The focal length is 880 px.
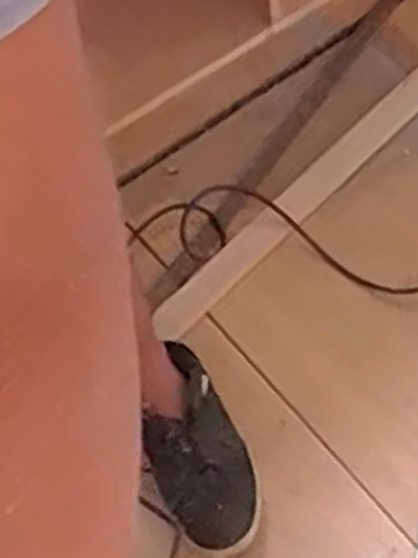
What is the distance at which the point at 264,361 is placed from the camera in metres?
1.048

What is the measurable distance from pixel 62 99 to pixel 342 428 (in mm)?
846

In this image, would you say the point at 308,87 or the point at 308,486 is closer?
the point at 308,486

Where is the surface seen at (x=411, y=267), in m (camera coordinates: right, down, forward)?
(0.259, -0.015, 1.110)

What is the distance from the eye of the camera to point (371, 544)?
35.89 inches

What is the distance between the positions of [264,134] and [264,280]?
1.078ft

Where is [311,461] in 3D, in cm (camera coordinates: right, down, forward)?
(11.7, 20.8, 97.8)

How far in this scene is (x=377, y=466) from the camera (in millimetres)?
958

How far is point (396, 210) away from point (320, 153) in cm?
16.6

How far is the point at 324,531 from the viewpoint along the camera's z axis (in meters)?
0.928

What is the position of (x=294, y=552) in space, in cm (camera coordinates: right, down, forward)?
(9.2, 29.4, 91.9)

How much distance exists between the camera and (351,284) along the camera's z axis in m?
1.091

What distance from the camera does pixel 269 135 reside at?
1.341m

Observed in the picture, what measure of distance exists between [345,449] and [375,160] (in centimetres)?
44.5

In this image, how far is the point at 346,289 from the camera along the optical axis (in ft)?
3.575

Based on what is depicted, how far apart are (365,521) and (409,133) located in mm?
562

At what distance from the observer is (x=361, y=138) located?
1.247m

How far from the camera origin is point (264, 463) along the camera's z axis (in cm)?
98.3

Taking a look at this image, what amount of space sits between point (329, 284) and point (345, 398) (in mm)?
159
